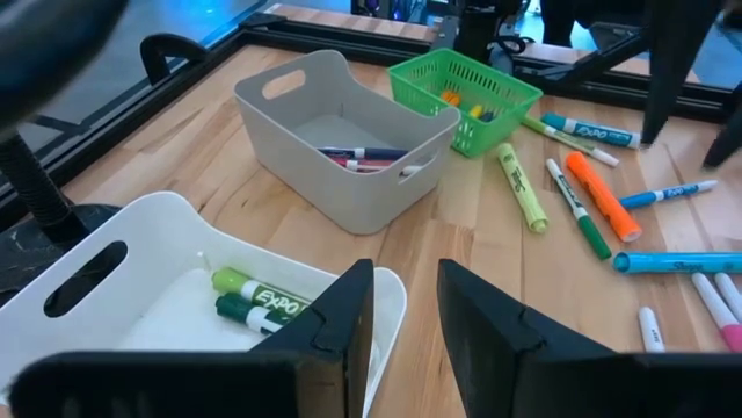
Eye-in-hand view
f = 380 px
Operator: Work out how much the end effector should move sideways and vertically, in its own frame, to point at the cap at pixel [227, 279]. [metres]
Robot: left 0.121 / down 0.089
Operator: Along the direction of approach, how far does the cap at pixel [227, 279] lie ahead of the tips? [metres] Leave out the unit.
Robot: 0.154
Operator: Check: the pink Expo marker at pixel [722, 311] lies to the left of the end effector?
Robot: No
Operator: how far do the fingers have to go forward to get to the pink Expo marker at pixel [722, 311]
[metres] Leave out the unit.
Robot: 0.153
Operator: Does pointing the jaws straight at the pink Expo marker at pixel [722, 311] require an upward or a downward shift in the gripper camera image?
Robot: down
